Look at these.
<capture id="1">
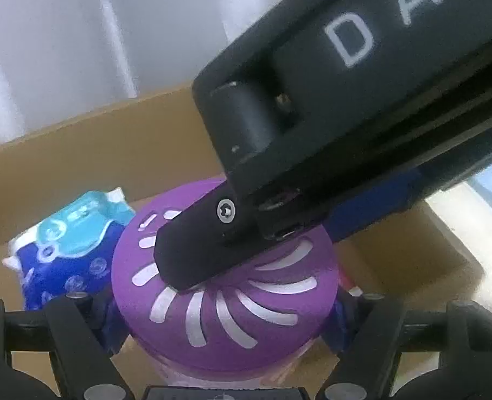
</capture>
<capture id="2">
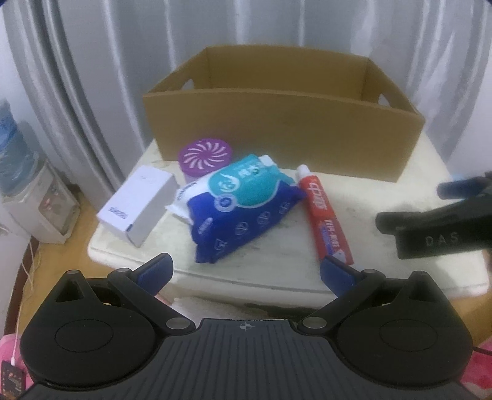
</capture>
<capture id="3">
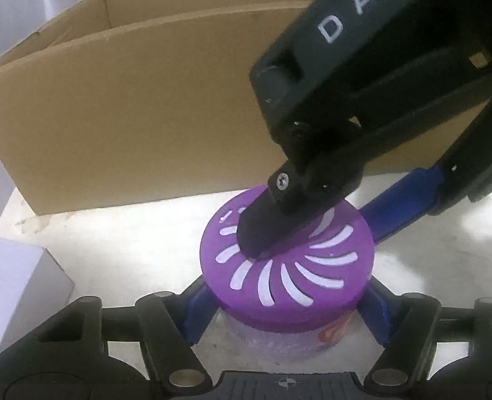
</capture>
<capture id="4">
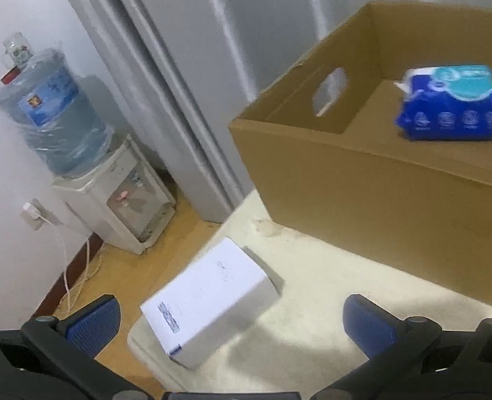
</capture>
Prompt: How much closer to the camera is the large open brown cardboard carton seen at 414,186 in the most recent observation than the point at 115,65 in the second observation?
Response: 29.2 centimeters

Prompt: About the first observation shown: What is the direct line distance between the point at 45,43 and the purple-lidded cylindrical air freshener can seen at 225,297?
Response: Roughly 40.6 centimeters

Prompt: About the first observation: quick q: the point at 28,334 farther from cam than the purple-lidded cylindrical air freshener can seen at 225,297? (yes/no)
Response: No

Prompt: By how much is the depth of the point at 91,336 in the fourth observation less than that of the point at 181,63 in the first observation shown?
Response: 38.5 centimeters

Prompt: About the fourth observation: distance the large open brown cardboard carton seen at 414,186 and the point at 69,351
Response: Roughly 18.1 centimeters

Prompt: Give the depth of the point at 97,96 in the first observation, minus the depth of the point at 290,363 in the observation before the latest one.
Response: 31.8 centimeters

